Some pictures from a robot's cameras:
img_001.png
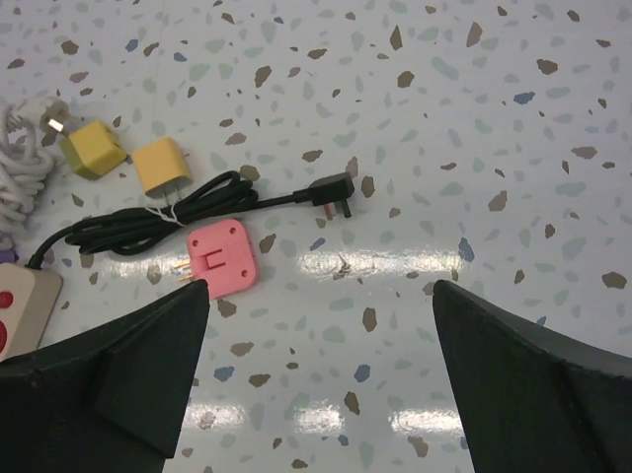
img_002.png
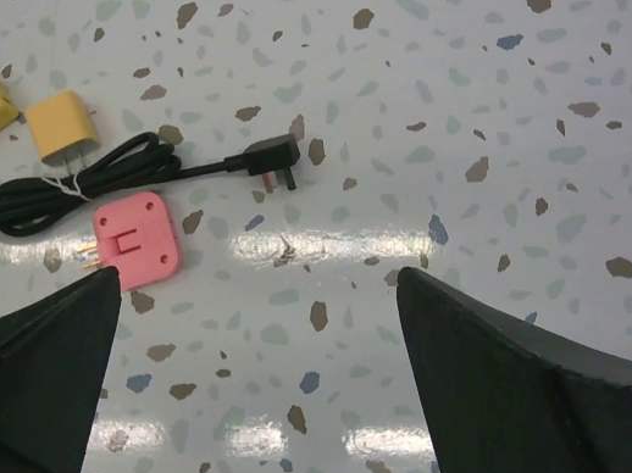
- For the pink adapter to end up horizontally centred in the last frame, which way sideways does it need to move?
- right
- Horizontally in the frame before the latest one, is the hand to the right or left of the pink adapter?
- right
